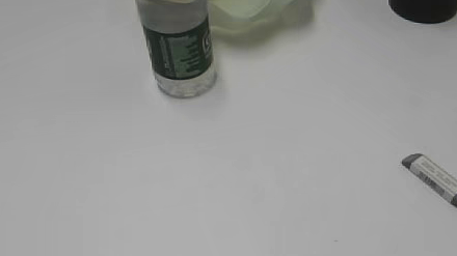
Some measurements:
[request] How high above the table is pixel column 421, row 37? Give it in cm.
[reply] 0 centimetres
